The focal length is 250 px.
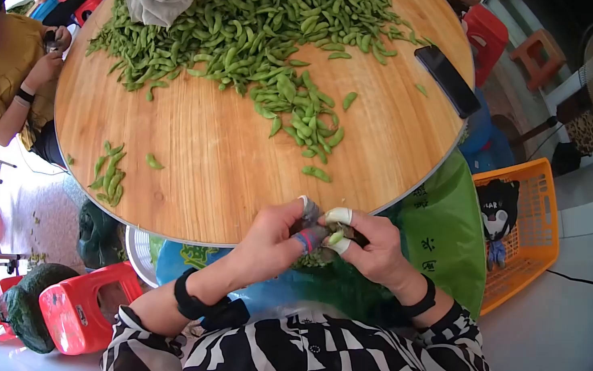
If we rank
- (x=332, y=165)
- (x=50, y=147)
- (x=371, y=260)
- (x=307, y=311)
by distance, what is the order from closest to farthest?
1. (x=371, y=260)
2. (x=307, y=311)
3. (x=332, y=165)
4. (x=50, y=147)

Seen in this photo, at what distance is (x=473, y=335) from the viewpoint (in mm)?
248

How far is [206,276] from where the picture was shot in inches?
9.81

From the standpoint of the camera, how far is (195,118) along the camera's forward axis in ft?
1.229

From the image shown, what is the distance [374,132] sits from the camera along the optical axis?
1.237ft

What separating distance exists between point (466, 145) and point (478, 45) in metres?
0.820

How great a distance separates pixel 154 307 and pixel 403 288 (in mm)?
316

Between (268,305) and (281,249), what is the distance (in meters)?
0.129

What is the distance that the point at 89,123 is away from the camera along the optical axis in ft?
1.218

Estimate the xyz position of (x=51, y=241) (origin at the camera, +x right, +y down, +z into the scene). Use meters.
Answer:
(-1.572, 0.381, 0.972)

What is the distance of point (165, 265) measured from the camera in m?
0.407

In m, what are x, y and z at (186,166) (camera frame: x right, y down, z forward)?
(-0.169, -0.029, 0.357)

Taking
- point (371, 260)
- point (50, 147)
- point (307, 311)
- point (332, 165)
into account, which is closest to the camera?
point (371, 260)

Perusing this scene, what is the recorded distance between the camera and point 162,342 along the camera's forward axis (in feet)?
0.758

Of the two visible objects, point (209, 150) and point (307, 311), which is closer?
point (307, 311)

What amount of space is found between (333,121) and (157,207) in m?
0.309

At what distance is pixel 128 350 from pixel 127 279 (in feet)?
2.843

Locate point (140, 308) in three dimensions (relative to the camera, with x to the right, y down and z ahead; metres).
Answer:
(-0.194, 0.160, 0.241)

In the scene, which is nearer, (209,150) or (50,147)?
(209,150)

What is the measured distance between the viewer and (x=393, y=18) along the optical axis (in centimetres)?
41.7

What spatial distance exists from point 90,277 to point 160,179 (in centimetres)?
72.8

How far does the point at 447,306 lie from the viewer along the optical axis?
0.281 m
